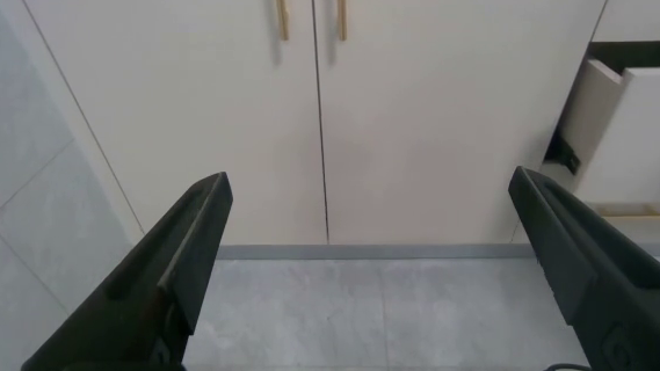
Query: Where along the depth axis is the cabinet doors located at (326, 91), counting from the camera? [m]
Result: 0.620m
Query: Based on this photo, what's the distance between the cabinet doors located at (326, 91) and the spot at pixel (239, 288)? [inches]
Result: 21.5in
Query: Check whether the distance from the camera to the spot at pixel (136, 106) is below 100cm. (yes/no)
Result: Yes
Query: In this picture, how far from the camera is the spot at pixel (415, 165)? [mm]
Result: 710mm
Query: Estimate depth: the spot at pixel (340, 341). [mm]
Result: 803mm
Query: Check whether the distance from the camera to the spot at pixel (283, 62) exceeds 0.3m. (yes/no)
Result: Yes
